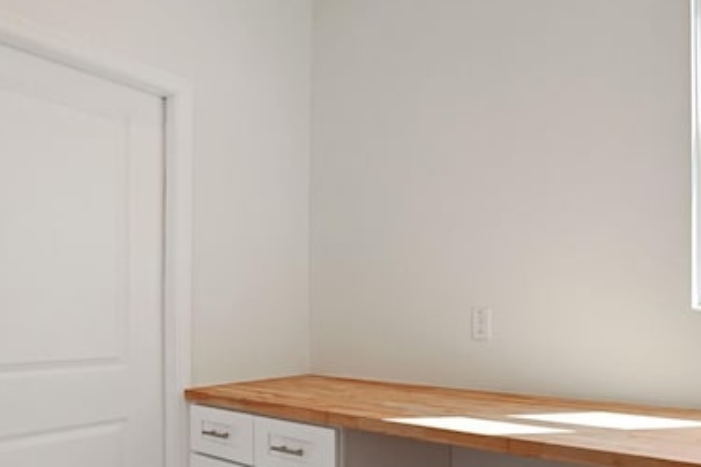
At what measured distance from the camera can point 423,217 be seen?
2.22 m

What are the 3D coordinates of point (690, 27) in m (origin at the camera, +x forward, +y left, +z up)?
(1.60, -1.04, 0.63)

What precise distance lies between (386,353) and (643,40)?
4.88 ft

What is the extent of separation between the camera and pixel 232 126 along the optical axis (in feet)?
7.90

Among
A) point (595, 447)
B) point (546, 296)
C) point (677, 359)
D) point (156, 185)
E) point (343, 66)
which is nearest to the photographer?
point (595, 447)

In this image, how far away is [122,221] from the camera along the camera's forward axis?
2097 mm

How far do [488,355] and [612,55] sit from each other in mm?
1114

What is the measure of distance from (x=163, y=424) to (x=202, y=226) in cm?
76

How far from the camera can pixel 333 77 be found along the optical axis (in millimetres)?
2638

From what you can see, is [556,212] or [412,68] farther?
[412,68]

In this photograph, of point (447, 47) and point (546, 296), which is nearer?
point (546, 296)

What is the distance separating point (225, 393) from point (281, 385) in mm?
263

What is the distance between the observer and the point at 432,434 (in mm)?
1336

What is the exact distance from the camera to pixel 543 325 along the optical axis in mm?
1808

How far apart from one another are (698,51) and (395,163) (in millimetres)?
1171

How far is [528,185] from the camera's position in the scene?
1.91 meters

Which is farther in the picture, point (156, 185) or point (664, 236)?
point (156, 185)

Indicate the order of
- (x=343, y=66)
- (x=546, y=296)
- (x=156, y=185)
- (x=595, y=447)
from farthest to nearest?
(x=343, y=66) > (x=156, y=185) > (x=546, y=296) > (x=595, y=447)

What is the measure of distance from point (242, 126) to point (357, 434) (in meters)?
1.40

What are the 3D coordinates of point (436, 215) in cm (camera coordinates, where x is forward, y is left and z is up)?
(217, -35, 7)

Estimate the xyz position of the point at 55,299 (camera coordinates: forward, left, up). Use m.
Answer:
(1.92, 0.92, -0.23)

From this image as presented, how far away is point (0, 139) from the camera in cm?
186

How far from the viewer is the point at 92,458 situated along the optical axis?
194 cm
